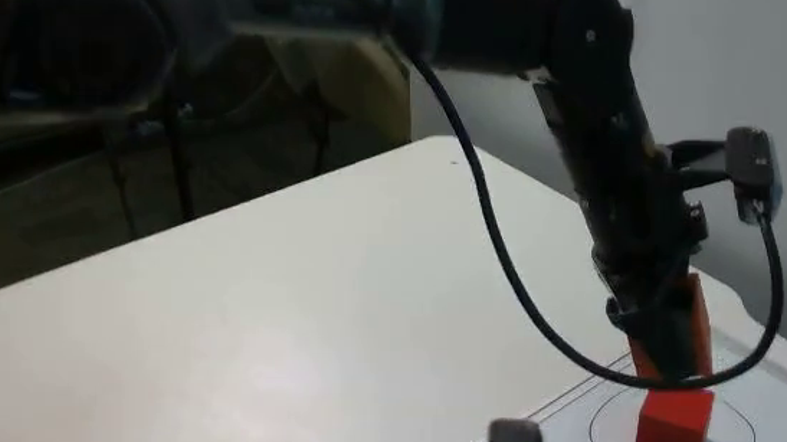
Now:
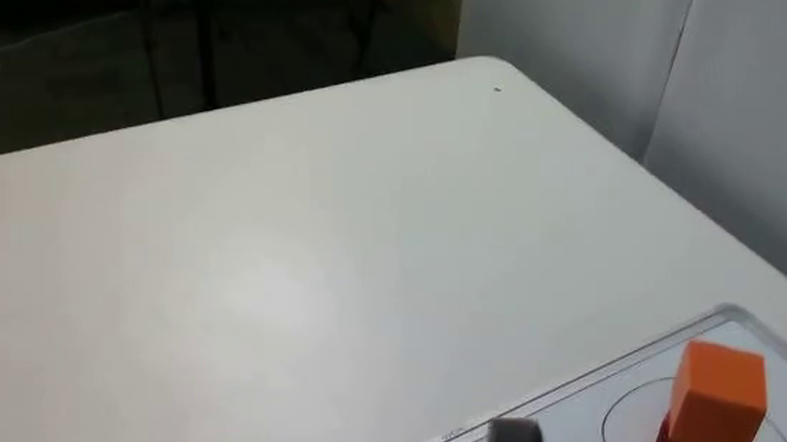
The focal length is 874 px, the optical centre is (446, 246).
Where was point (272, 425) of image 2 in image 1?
out of view
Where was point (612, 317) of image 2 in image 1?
[583, 341]
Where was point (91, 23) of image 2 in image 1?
[58, 169]
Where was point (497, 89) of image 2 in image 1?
[453, 163]
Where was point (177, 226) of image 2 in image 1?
[187, 320]
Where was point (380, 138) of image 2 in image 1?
[355, 221]
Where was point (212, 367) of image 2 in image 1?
[238, 433]
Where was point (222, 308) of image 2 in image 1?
[238, 383]
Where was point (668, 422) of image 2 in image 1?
[642, 414]
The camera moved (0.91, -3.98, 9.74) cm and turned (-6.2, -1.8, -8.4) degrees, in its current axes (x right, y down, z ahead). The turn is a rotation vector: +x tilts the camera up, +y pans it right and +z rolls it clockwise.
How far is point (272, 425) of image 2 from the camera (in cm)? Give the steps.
Same point in image 1: out of view, so can't triangulate
Estimated depth ~ 62.4 cm
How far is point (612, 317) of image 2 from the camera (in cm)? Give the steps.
Same point in image 1: (583, 341)
Lens distortion: small
Without the rotation = (583, 341) rotated by (6.2, 1.8, 8.4) degrees = (602, 268)
Shift in y = 268 - 317 = -49 px
Pixels from centre = 268 - 246 = 22 px
Depth = (focal length * move down - pixels from centre * move ahead) / shift = (874 * (-3.98) - 22 * 9.74) / (-49) = (-3478.52 - 214.28) / (-49) = -3692.8 / (-49) = 75.4 cm
